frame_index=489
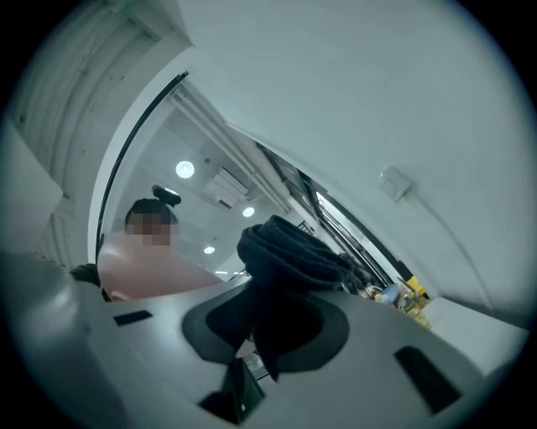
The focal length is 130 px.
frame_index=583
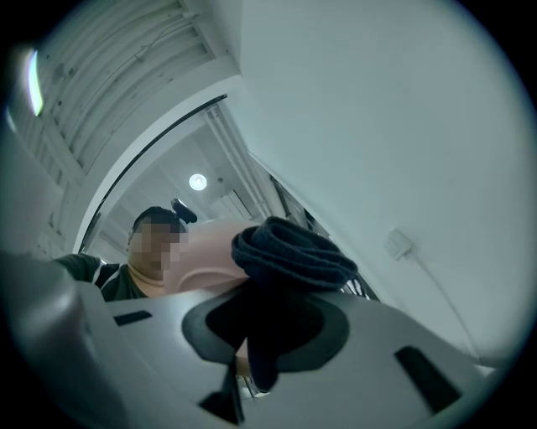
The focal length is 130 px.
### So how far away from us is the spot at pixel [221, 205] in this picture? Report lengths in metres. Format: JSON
{"value_m": 4.03}

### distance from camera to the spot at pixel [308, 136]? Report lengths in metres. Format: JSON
{"value_m": 0.53}

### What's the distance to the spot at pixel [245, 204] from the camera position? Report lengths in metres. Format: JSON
{"value_m": 4.38}

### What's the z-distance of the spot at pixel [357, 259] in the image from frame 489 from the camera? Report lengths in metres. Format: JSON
{"value_m": 2.37}

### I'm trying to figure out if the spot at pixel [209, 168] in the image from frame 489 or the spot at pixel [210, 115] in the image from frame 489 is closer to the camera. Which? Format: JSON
{"value": "spot at pixel [210, 115] in the image from frame 489"}

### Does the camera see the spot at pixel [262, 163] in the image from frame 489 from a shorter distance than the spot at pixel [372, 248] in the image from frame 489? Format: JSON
{"value": false}

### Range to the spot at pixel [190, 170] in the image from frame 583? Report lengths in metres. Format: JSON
{"value_m": 3.18}

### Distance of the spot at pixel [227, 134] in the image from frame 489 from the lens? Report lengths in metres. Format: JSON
{"value_m": 2.75}

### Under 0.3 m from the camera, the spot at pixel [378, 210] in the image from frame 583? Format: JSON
{"value": false}

